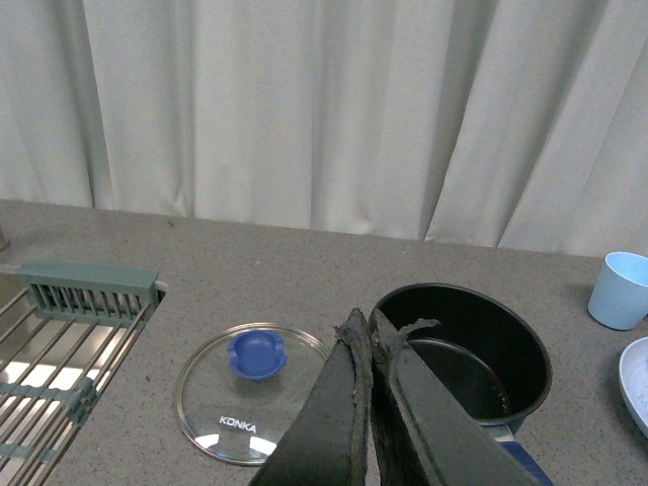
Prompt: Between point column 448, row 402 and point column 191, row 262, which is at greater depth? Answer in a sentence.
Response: I think point column 191, row 262.

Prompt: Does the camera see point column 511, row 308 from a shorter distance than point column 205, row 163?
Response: Yes.

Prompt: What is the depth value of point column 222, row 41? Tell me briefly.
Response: Roughly 54.7 centimeters from the viewpoint.

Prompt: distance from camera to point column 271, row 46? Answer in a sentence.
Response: That's 54.0 centimeters.

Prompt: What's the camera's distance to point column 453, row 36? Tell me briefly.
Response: 53.1 centimeters from the camera.

